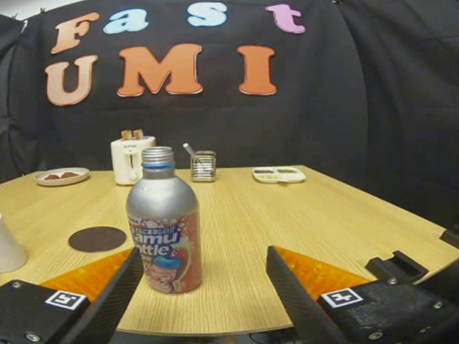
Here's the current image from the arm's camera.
**Question:** A pointer held at the bottle at pixel column 159, row 201 should indicate the white cup at pixel column 6, row 259. Which way in the image does it aim horizontally, left or right?
**Answer:** left

**Question:** Which side of the bottle at pixel column 159, row 201, right or left in the image, would need padding to protect it from a sideways knock against the white cup at pixel column 6, row 259?
**Answer:** left

**Question:** Would the right arm have the shorter reach to the plate at pixel column 75, row 169, if arms stood at the photo's left and right edges?
**Answer:** no

**Question:** Where would the plate at pixel column 75, row 169 land, bottom or top, once the image is given a quarter-turn counterclockwise?
**Answer:** bottom

